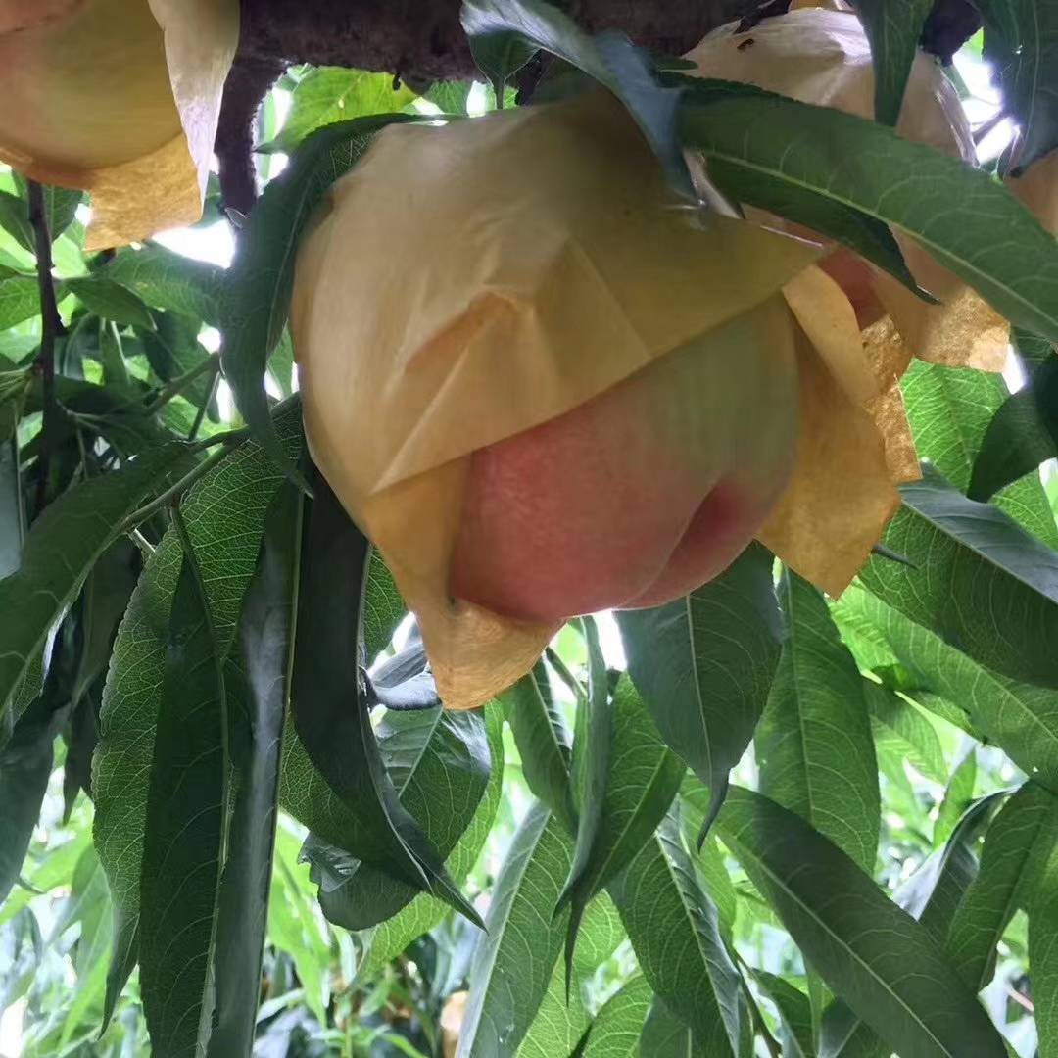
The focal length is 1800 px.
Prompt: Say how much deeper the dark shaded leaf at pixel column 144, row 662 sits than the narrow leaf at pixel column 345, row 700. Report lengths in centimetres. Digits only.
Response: 5.6

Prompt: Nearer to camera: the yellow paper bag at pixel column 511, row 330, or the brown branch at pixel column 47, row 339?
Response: yellow paper bag

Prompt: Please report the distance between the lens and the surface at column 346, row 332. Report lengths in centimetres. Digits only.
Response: 27.8

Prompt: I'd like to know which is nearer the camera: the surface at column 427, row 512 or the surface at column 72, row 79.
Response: surface at column 427, row 512

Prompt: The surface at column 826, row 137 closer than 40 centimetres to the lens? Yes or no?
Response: yes

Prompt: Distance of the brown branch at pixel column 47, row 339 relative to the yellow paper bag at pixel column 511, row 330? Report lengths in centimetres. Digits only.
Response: 21.0

